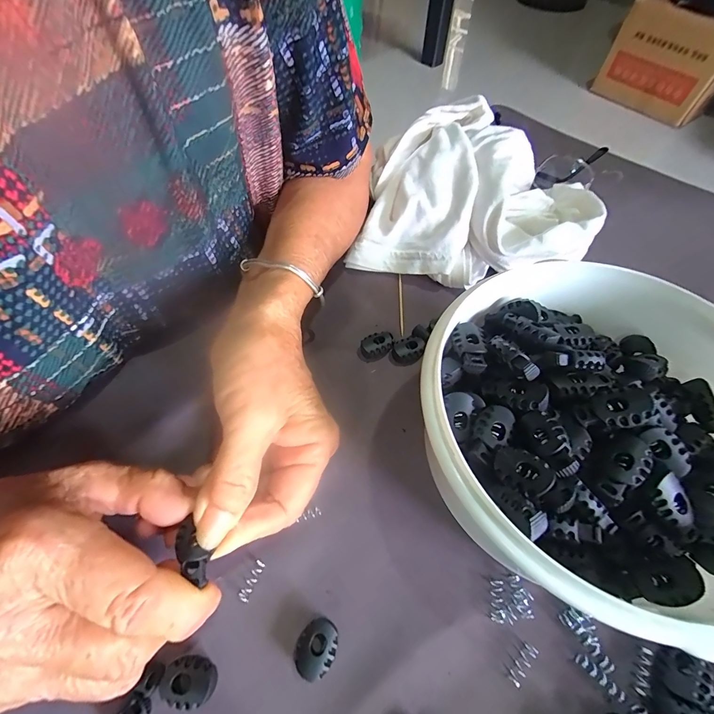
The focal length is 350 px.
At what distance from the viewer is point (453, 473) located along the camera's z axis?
5.46 inches

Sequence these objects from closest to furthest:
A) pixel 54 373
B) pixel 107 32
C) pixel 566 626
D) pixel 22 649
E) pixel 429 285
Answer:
pixel 22 649 < pixel 107 32 < pixel 566 626 < pixel 54 373 < pixel 429 285

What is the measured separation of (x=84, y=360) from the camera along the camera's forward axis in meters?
0.21

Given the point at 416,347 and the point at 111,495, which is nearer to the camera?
the point at 111,495

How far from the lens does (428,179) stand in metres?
0.27

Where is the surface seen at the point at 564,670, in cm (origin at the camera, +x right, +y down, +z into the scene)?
(9.5, 14.4, 16.1)

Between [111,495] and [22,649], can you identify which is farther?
[111,495]

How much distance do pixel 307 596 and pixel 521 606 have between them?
10.4 centimetres

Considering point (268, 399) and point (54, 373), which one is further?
point (54, 373)

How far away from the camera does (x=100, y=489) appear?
5.96 inches

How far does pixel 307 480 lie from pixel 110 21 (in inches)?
8.12

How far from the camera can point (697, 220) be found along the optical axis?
35.3cm

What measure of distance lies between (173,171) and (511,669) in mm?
292

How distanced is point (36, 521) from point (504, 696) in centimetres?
20.2

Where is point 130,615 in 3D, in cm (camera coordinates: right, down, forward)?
(-7.8, 8.8, 12.1)

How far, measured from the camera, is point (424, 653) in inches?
6.50

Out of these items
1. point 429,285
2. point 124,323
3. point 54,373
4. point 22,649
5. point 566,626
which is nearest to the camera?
point 22,649

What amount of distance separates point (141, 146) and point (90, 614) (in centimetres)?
19.5

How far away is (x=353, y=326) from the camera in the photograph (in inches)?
10.35

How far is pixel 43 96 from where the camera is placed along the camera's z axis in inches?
5.25

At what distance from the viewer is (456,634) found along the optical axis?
0.17 metres

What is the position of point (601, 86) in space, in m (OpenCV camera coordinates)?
(1.069, -1.182, 1.539)

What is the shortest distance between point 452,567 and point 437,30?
6.852ft
